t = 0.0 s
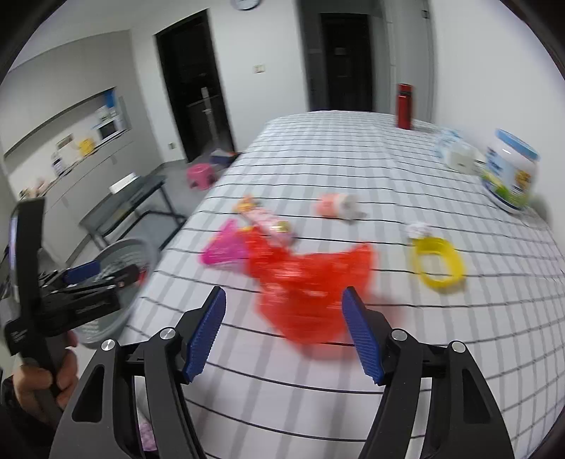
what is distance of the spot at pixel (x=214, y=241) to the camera 10.6 in.
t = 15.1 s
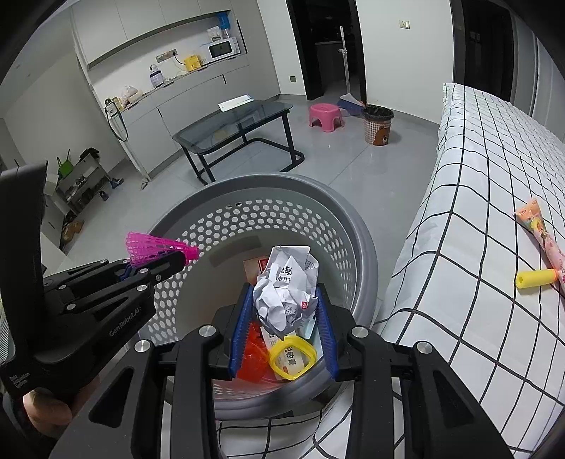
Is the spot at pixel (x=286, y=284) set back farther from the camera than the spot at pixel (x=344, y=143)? No.
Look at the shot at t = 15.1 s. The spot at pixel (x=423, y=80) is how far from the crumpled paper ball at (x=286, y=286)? 91.5 in.
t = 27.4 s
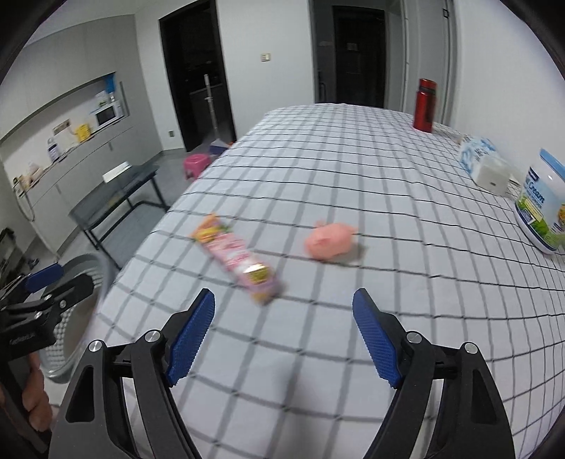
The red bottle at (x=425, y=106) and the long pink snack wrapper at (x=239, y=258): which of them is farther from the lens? The red bottle.
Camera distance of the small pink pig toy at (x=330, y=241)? 7.7 in.
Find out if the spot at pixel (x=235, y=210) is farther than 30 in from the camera No.
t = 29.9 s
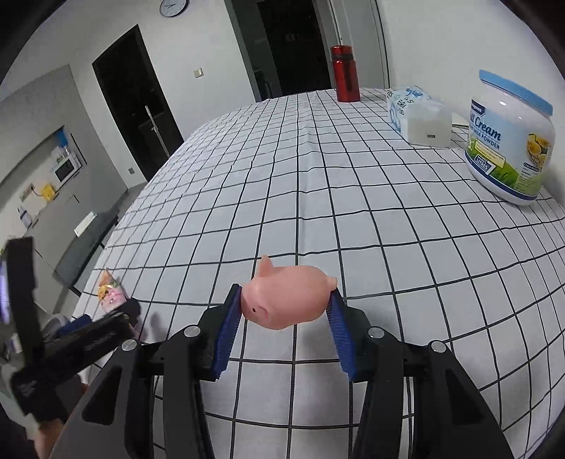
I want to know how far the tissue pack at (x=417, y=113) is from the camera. 9.8 in.
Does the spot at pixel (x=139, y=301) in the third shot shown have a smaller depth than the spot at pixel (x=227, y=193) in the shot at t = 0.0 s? Yes.
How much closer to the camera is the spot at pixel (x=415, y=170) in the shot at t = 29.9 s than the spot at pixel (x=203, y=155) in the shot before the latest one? 64.5 in.
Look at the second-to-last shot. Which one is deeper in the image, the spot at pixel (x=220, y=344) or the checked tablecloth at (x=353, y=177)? The checked tablecloth at (x=353, y=177).
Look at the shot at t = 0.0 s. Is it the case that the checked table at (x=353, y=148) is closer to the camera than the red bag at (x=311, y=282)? No.
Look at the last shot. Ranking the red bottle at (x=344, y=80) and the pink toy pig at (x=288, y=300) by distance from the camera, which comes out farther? The red bottle.
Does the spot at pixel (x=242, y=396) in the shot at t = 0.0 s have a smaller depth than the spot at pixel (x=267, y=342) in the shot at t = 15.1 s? Yes.
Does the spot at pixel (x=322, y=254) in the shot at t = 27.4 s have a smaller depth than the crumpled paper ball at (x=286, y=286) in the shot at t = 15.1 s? No.
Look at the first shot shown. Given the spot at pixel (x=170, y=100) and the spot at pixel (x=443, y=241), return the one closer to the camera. The spot at pixel (x=443, y=241).
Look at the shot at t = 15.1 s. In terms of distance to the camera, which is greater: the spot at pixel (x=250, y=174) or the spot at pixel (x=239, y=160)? The spot at pixel (x=239, y=160).
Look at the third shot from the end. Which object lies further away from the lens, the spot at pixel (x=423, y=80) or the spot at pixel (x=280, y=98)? The spot at pixel (x=280, y=98).
